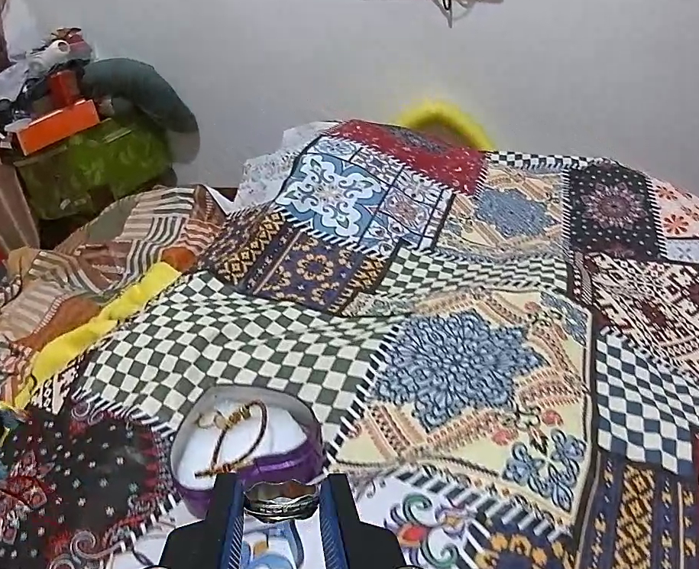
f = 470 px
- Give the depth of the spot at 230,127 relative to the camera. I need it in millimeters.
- around 1631 mm
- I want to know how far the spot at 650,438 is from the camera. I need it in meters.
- around 0.279 m
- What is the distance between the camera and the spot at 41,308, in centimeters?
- around 77.9 cm
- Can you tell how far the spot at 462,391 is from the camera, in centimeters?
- around 33.3 cm
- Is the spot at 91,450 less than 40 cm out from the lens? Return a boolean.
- true
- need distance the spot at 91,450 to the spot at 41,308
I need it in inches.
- around 24.3 in
